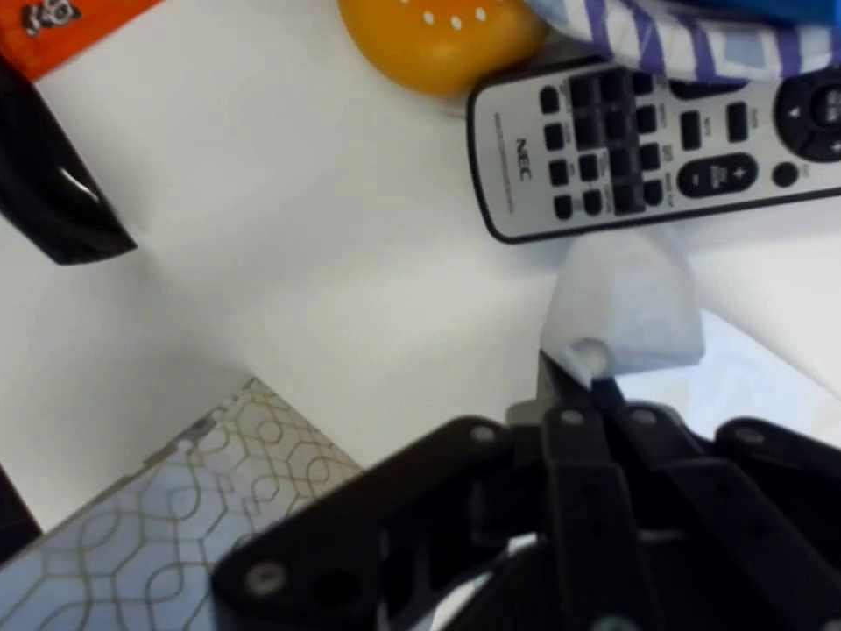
Sweeping your gaze up the frame from its lower edge, which would you notice first, the remote or the white tissue? the white tissue
To look directly at the white tissue, should a person sharing the camera's viewpoint turn left or right? right
